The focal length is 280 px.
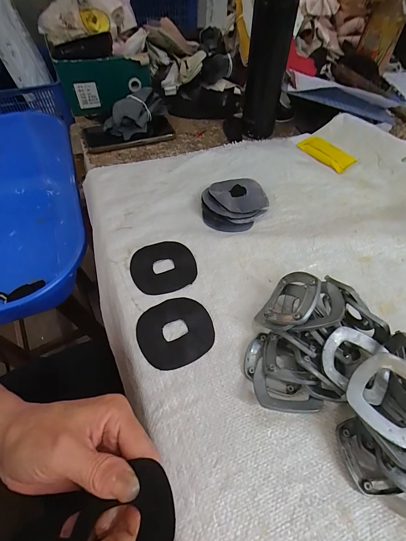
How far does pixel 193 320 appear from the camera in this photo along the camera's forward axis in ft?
1.03

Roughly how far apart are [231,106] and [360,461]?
66.7cm

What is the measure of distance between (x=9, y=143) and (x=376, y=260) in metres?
0.93

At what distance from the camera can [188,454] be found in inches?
9.54

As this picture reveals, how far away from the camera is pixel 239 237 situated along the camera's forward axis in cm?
38.7

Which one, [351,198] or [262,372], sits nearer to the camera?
[262,372]

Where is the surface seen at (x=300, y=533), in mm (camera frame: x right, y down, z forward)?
(76, 205, 215)

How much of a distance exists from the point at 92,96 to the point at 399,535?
2.472 feet

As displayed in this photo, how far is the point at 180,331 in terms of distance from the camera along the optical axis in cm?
30.6

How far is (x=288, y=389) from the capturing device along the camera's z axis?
273 millimetres

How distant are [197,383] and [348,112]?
0.55 m

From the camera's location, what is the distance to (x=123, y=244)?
1.225 feet

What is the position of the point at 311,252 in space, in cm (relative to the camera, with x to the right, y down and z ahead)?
(14.5, -2.4, 36.9)

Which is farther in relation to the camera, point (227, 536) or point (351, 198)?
point (351, 198)

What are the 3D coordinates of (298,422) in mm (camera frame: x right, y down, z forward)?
(90, 143, 259)

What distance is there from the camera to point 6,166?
790mm

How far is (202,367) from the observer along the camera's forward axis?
0.28 meters

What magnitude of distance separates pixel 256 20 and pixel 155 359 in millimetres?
542

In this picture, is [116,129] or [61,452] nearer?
[61,452]

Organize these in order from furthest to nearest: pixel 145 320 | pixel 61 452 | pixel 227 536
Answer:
pixel 145 320 > pixel 227 536 > pixel 61 452

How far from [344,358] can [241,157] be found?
384 mm

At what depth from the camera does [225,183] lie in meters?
0.43

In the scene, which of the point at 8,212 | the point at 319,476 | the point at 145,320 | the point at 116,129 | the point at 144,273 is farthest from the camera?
the point at 8,212
